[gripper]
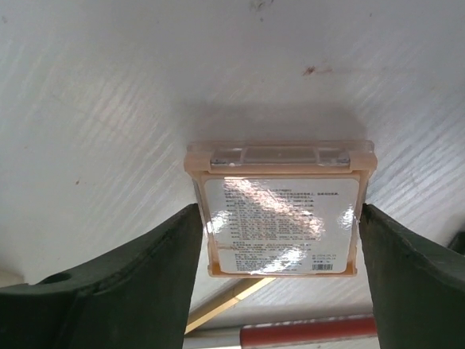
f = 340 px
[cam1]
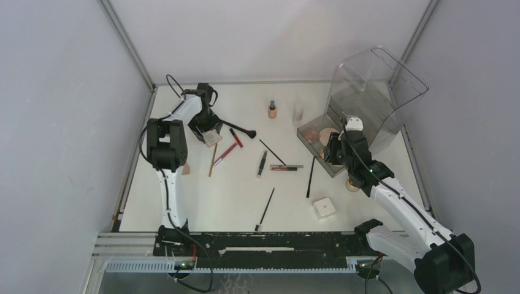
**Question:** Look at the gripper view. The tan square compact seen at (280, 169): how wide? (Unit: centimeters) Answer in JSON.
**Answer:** {"answer_cm": 6.3}

